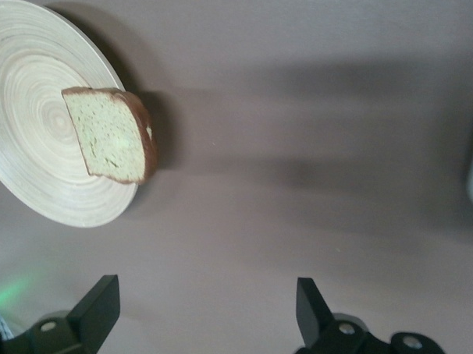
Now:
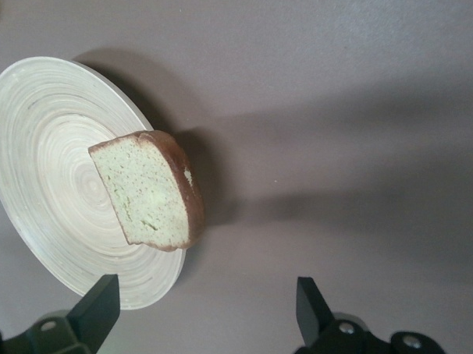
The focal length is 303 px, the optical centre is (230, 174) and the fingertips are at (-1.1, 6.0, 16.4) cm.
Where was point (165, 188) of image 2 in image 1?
[130, 138]
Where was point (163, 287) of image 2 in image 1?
[115, 211]
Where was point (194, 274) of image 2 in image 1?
[141, 204]
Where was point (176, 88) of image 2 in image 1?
[146, 56]
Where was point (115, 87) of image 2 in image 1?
[95, 46]
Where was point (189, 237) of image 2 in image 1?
[143, 176]
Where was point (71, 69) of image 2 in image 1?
[54, 20]
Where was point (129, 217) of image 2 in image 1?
[94, 154]
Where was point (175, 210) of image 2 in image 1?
[135, 154]
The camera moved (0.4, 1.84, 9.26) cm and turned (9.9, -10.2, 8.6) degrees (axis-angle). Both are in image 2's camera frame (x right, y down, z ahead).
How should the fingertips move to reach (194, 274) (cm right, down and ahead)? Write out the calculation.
Match in image 1: (141, 204)
Lens distortion: small
Corrected for the turn = (141, 204) rotated by (-9.9, 10.2, -8.6) degrees = (204, 265)
Parallax in x = 204 - 194 = 10 px
Pixels from centre = 204 - 230 = -26 px
Depth = (focal length * move right - pixels from centre * move ahead) / parallax = (303 * 0.4 - (-26) * 9.26) / 10 = (121.2 - (-240.76)) / 10 = 361.96 / 10 = 36.2 cm
Right of the camera = (x - centre x) * depth / focal length = (194 - 230) * 36.2 / 303 = -4.3 cm
Down from the camera = (y - centre y) * depth / focal length = (274 - 174) * 36.2 / 303 = 11.9 cm
From the fingertips = (right, down, depth) - fingertips = (-4.3, 11.9, 36.2) - (-1.1, 6.0, 16.4) = (-3.2, 5.9, 19.8) cm
Would the fingertips close on that exact spot? no
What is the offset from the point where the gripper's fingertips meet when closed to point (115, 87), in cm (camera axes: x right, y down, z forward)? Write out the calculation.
Match in image 1: (95, 46)
Lens distortion: small
Corrected for the turn = (95, 46) rotated by (-9.9, 10.2, -8.6) degrees = (148, 125)
Parallax in y = 125 - 87 = 38 px
Pixels from centre = 125 - 174 = -49 px
Depth = (focal length * move down - pixels from centre * move ahead) / parallax = (303 * 1.84 - (-49) * 9.26) / 38 = (557.52 - (-453.74)) / 38 = 1011.26 / 38 = 26.6 cm
Right of the camera = (x - centre x) * depth / focal length = (115 - 230) * 26.6 / 303 = -10.1 cm
Down from the camera = (y - centre y) * depth / focal length = (87 - 174) * 26.6 / 303 = -7.6 cm
From the fingertips = (right, down, depth) - fingertips = (-10.1, -7.6, 26.6) - (-1.1, 6.0, 16.4) = (-9.0, -13.6, 10.2) cm
Would the fingertips close on that exact spot? no
